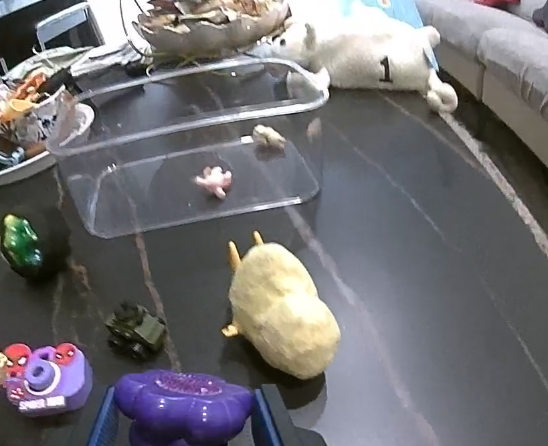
Please tell me the depth of the spot at 446,300 as seen from the camera. In centimetres, please. Leave out the unit.

27.6

Do you have the green toy car in sight? (Y/N)

Y

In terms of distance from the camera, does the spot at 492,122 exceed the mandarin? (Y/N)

not in view

depth of the spot at 381,47 relative to the spot at 479,376, how much more
In centimetres, please. Leave out the unit.

33.6

